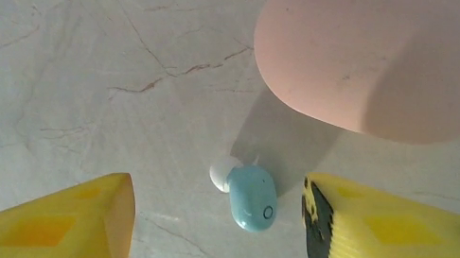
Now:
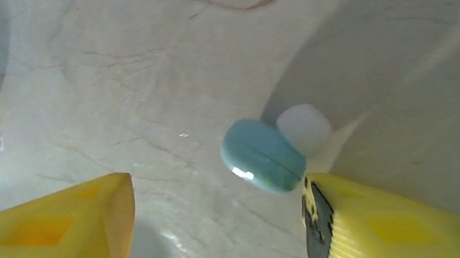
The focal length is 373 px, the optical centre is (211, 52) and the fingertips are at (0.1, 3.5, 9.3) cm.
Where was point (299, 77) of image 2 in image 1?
[174, 131]
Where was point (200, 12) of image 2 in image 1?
[114, 95]
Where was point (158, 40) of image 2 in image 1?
[91, 115]
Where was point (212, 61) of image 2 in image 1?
[124, 126]
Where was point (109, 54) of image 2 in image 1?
[59, 128]
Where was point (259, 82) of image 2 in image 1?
[153, 137]
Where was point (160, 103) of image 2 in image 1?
[95, 159]
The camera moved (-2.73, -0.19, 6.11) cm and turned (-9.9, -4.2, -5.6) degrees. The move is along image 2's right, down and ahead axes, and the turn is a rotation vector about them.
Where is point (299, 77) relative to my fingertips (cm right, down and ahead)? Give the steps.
Match in image 1: (174, 131)
Lens distortion: small
Without the rotation = (174, 131) rotated by (9.9, 4.2, 5.6) degrees = (198, 63)
Shift in x = 198 - 299 = -101 px
Pixels from centre = 198 - 211 = -13 px
Depth = (focal length * move right - pixels from centre * move ahead) / shift = (373 * (-2.73) - (-13) * 6.11) / (-101) = (-1018.29 - (-79.43)) / (-101) = -938.86 / (-101) = 9.3 cm
Right of the camera = (x - centre x) * depth / focal length = (299 - 211) * 9.3 / 373 = 2.2 cm
Down from the camera = (y - centre y) * depth / focal length = (77 - 52) * 9.3 / 373 = 0.6 cm
From the fingertips = (right, down, depth) - fingertips = (2.2, 0.6, 9.3) - (0.1, 3.5, 9.3) = (2.1, -2.9, 0.0) cm
Between the fingers? no
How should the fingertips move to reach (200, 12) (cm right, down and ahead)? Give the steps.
Match in image 1: (114, 95)
Lens distortion: small
Without the rotation = (114, 95) rotated by (9.9, 4.2, 5.6) degrees = (142, 22)
Shift in x = 142 - 200 = -58 px
Pixels from centre = 142 - 211 = -69 px
Depth = (focal length * move right - pixels from centre * move ahead) / shift = (373 * (-2.73) - (-69) * 6.11) / (-58) = (-1018.29 - (-421.59)) / (-58) = -596.7 / (-58) = 10.3 cm
Right of the camera = (x - centre x) * depth / focal length = (200 - 211) * 10.3 / 373 = -0.3 cm
Down from the camera = (y - centre y) * depth / focal length = (12 - 52) * 10.3 / 373 = -1.1 cm
From the fingertips = (right, down, depth) - fingertips = (-0.3, -1.1, 10.3) - (0.1, 3.5, 9.3) = (-0.4, -4.6, 1.0) cm
Between the fingers? no
